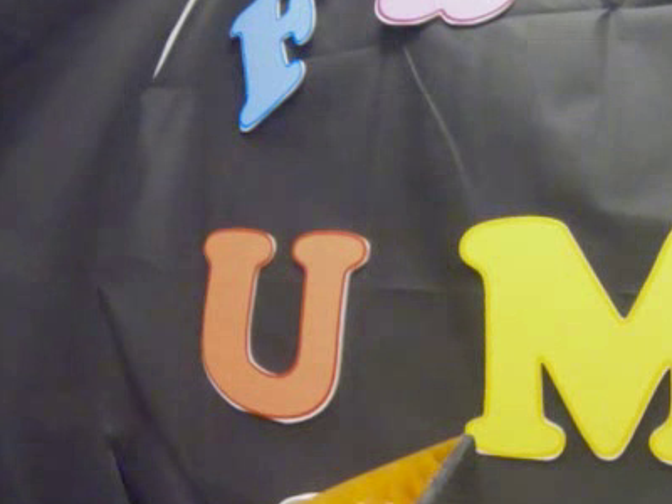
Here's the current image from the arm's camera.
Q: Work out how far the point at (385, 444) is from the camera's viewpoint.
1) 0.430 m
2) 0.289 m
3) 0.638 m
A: 3
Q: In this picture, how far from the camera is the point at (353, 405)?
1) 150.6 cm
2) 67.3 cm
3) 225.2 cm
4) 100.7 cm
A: 2
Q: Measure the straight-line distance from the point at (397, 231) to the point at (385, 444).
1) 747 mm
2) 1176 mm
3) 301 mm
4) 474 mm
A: 3
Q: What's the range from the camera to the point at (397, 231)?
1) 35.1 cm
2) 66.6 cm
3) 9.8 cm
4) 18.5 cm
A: 2
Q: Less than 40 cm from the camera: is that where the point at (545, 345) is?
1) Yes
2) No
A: 2
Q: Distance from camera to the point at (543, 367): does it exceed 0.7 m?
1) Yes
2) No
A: 2
